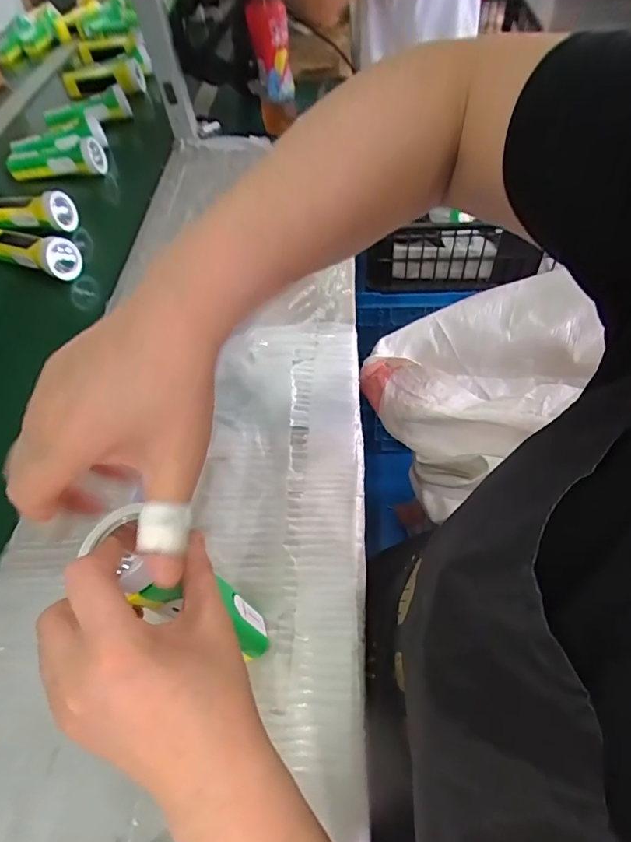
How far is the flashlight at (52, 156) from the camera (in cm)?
79.1
